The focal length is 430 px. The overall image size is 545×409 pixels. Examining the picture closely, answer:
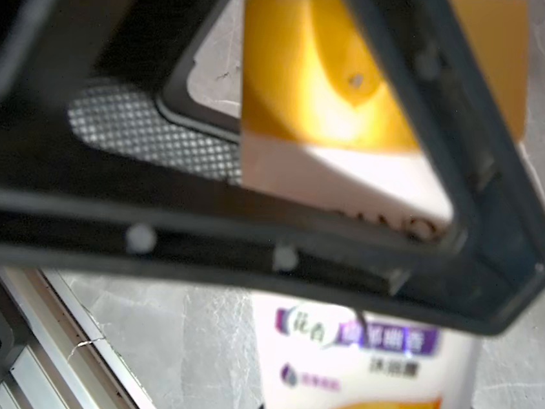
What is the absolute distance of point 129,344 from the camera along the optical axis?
0.966 ft

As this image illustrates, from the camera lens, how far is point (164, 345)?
0.282m

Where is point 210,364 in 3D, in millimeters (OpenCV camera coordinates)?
(-31, 84, 265)

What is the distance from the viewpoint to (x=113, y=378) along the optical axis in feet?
0.983

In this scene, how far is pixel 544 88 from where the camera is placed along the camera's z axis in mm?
186

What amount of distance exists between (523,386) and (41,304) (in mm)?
303

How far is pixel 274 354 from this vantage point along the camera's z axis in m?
0.070

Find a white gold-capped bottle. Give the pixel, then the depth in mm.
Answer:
(362, 384), 64 mm

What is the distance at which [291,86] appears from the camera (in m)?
0.060

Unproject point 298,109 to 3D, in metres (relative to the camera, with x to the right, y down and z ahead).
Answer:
(0.004, -0.012, 0.060)

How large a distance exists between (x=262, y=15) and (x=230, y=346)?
222 mm

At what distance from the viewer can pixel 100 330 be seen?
0.307m

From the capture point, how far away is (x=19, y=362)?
339 mm

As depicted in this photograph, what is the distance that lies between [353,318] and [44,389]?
31.9cm
